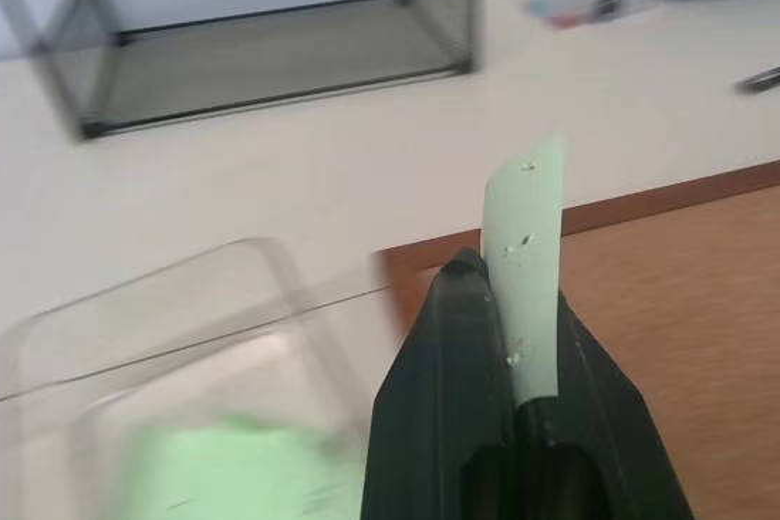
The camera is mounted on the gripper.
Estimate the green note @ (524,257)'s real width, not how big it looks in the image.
10 millimetres.
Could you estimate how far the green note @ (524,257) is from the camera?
80 millimetres.
